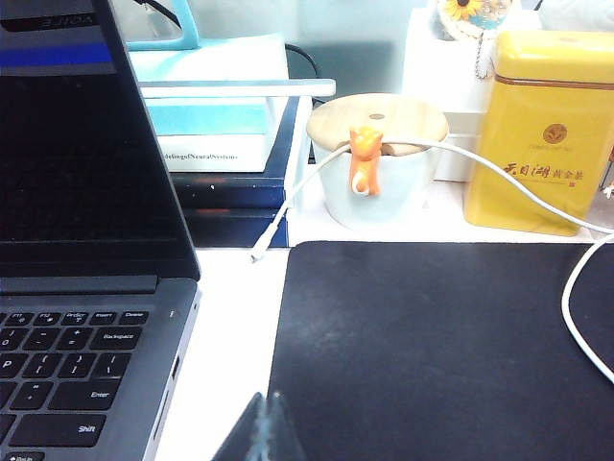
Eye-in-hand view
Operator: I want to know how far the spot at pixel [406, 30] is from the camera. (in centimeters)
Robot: 49.5
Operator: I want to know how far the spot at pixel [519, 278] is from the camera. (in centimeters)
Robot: 30.3
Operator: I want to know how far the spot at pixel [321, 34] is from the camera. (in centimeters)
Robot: 50.5
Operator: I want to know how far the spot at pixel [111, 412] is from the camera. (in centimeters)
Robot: 21.5
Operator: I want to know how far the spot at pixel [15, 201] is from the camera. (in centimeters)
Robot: 24.4
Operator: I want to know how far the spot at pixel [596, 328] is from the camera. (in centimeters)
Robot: 26.5
